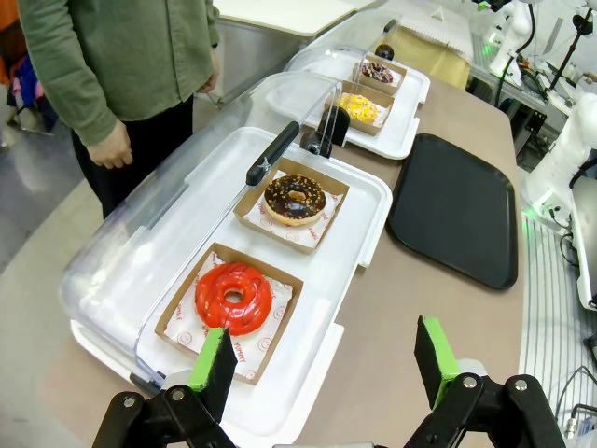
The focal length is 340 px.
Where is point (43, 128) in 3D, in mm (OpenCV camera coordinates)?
(-1630, -644, 1654)

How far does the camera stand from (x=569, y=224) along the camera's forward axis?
805 mm

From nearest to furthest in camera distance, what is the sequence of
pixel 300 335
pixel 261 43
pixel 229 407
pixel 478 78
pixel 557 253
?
pixel 229 407, pixel 300 335, pixel 557 253, pixel 478 78, pixel 261 43

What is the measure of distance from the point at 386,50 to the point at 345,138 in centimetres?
46.5

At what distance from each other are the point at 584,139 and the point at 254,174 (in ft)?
3.009

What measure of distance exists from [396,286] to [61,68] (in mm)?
649

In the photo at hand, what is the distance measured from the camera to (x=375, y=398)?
379 mm

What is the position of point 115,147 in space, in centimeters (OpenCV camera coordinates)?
(-35.2, -15.6, 57.2)

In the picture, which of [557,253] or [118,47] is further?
[557,253]

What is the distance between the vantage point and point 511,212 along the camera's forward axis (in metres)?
0.618

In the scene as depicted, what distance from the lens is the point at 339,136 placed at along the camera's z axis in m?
0.625

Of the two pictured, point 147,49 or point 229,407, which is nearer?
point 229,407

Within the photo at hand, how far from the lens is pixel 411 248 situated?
0.520 m

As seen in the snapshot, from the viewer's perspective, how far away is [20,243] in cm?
123.3

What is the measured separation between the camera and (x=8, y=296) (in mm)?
1075

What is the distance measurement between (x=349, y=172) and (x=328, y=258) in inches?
6.78

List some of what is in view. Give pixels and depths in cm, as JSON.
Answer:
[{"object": "black tray", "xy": [459, 207], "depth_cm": 60.1}, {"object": "red donut", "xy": [234, 298], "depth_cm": 41.0}]

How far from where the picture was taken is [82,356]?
34.6cm
